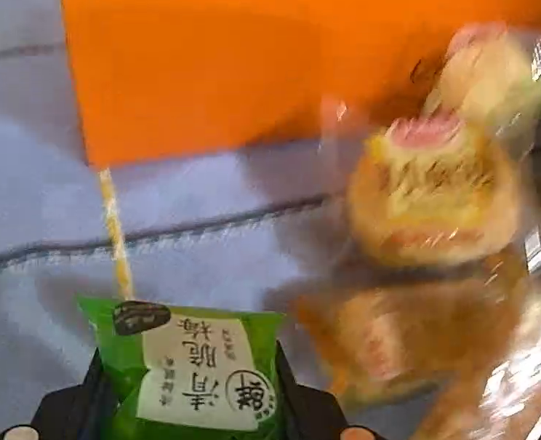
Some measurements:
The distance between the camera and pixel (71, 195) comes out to 7.2 inches.
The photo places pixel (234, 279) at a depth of 6.8 inches.
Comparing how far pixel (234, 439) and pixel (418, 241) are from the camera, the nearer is pixel (234, 439).
